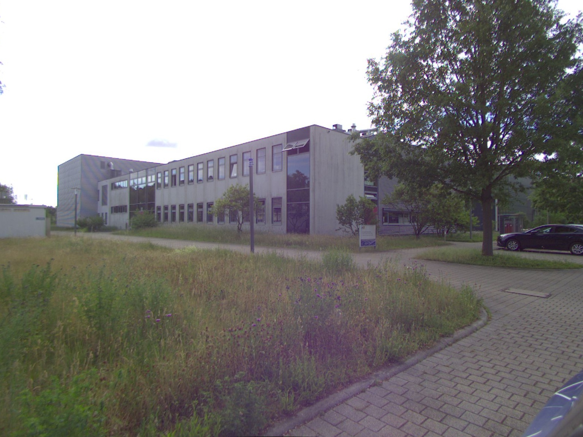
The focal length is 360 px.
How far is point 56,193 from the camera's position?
230 feet

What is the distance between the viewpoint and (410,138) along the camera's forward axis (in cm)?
1467

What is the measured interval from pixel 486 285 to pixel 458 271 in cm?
226

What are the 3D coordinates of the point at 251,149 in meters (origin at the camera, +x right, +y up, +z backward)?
(-3.42, 5.59, -30.18)

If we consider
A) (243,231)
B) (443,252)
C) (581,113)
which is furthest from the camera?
(243,231)

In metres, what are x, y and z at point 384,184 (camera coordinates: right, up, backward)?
(7.96, 2.83, -31.47)

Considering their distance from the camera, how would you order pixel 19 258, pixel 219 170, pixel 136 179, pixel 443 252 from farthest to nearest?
pixel 136 179 → pixel 219 170 → pixel 443 252 → pixel 19 258

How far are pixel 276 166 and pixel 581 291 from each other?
21789mm

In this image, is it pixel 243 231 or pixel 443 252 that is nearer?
pixel 443 252

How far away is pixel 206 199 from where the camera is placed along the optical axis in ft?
115

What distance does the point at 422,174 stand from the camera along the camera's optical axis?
45.4 ft

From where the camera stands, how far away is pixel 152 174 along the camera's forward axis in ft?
145

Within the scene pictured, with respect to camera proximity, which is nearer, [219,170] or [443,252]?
[443,252]

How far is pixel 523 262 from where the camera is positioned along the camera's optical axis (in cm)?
1268

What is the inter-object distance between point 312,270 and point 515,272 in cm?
683

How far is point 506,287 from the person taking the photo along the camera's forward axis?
8782 mm

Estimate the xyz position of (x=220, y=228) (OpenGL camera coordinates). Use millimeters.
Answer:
(-5433, -719, -27287)

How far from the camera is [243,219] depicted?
3079cm

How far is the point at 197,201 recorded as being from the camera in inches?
1433

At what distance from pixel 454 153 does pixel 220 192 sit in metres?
23.2

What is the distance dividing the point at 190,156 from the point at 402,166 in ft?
93.3

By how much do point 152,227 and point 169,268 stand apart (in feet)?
86.3
